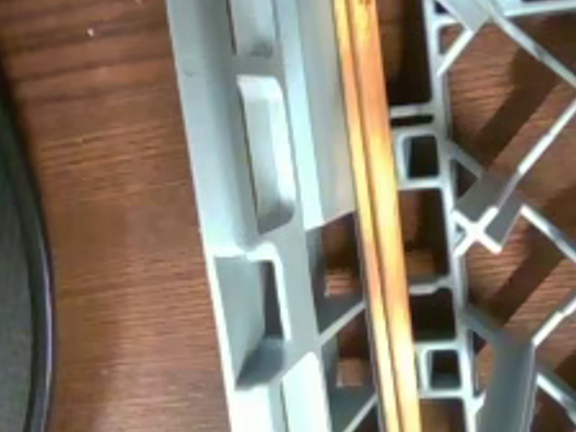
Which is further into the scene, the point located at (232, 258) or the point at (60, 86)?
The point at (60, 86).
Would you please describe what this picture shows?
A close-up view shows a pale grey frame with an open lattice, a long orange-brown strip running along it, and a dark curved edge at the left.
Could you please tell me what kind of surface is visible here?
It is a brown surface with a wood grain.
How far does the camera sit from the point at (518, 273)?
About 10.4 inches.
Depth reading at the point at (217, 376)?
It's about 12.0 inches away.
Length of the straight line joining the point at (117, 412) and the point located at (232, 258)?
It's about 6.1 inches.
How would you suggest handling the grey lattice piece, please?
Gently, without bending its thin bars.
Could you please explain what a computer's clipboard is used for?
It temporarily holds copied or cut content so that it can be pasted elsewhere.
